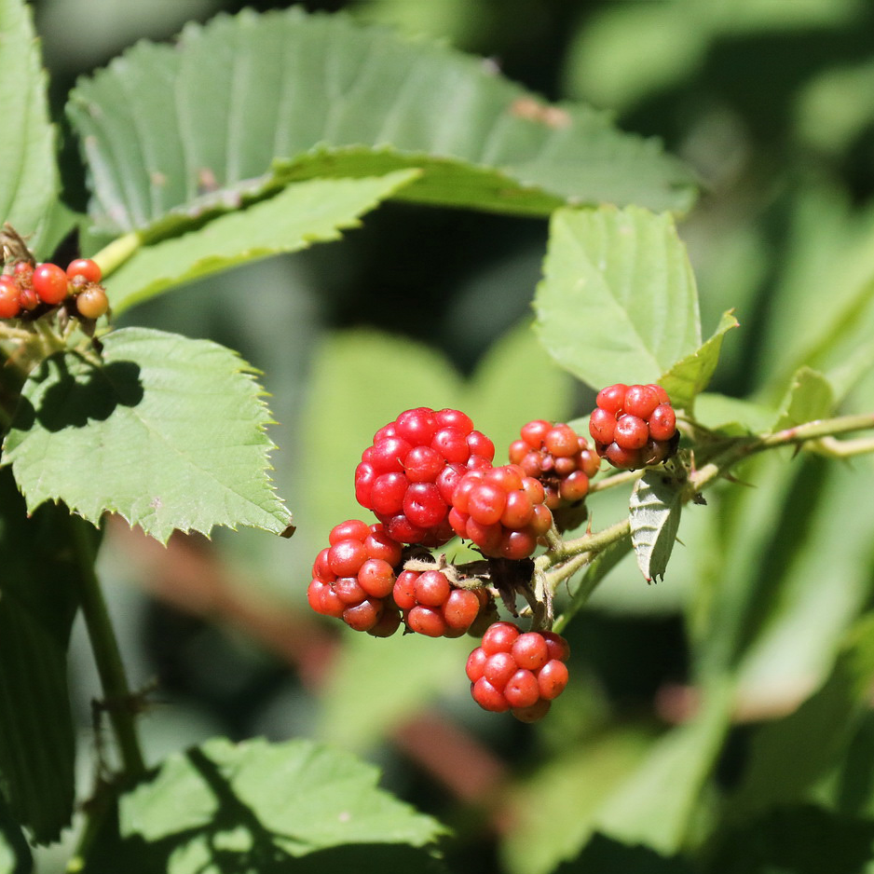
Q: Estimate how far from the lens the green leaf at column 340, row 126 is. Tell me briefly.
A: It's roughly 25.1 cm from the lens.
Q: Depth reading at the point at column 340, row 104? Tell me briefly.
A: It's 25.4 cm away.
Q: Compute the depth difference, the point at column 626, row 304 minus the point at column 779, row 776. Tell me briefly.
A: Just about -5.9 cm.
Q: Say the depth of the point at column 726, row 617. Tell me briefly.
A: About 31.1 cm from the camera.
